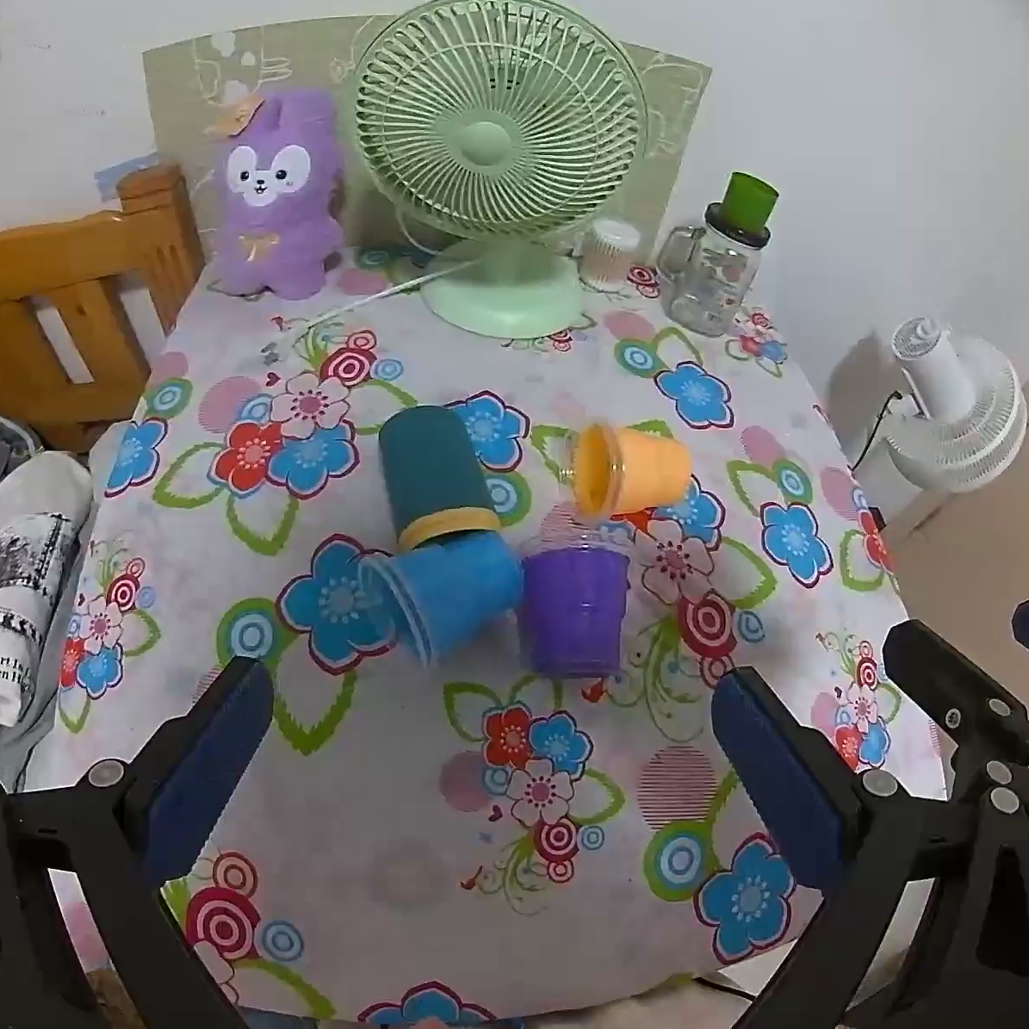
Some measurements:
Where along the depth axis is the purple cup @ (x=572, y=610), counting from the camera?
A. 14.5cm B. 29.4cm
B
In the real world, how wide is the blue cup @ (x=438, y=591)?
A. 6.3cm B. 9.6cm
A
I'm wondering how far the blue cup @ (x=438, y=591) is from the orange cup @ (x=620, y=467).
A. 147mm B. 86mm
A
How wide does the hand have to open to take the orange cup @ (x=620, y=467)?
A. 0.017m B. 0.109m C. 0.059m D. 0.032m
C
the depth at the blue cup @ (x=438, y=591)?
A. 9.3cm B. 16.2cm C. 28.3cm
C
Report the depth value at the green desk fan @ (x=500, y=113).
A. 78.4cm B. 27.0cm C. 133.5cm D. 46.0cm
B
